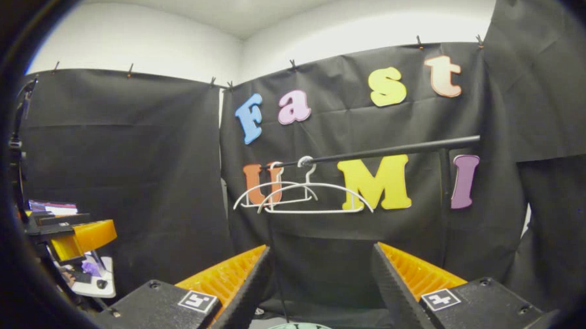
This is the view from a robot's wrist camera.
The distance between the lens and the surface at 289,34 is 5.9 feet.
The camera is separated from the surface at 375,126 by 3.2 feet.
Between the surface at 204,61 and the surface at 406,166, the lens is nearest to the surface at 406,166.
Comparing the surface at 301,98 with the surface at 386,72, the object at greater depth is the surface at 301,98.
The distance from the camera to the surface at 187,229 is 4.1 feet.
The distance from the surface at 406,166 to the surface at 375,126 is 0.9 feet.
